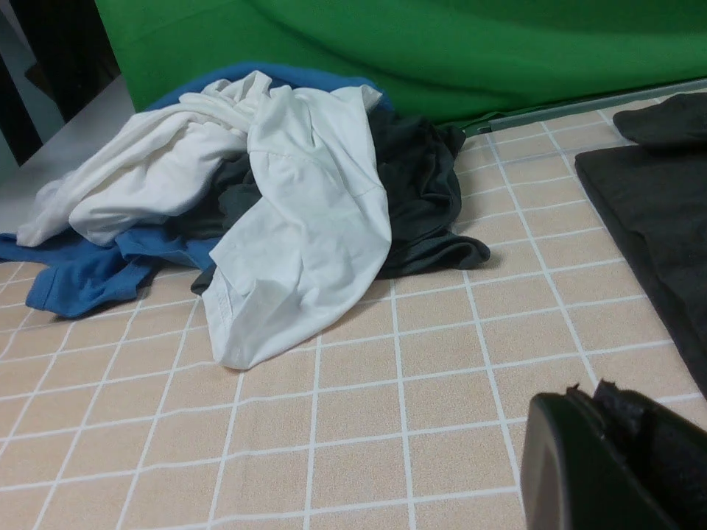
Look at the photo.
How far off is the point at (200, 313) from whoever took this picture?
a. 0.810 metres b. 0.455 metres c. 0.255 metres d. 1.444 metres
b
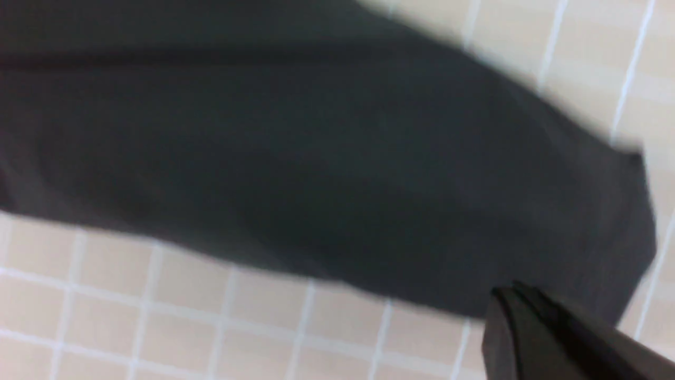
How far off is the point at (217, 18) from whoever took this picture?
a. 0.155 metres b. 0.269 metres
b
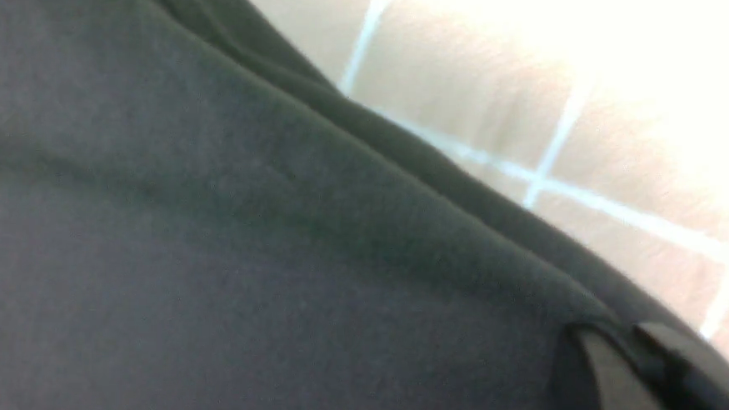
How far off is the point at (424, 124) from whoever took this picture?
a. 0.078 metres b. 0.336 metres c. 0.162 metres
c
